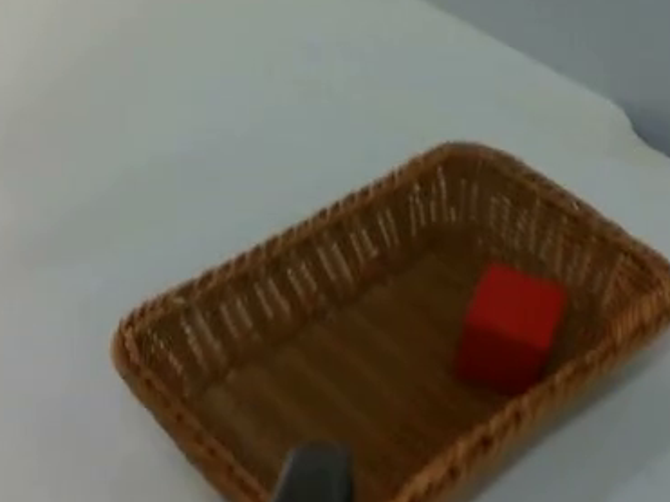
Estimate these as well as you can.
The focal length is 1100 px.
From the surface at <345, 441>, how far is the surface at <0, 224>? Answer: Around 29.6 centimeters.
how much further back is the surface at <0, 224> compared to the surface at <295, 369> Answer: Around 10.0 centimeters.
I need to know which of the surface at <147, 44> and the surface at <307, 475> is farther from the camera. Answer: The surface at <147, 44>.
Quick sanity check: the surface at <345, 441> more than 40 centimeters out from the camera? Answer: Yes.
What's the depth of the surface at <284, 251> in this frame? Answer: Around 64.7 centimeters.
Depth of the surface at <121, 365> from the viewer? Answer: Around 57.7 centimeters.
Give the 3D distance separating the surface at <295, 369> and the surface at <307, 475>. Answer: Around 54.4 centimeters.
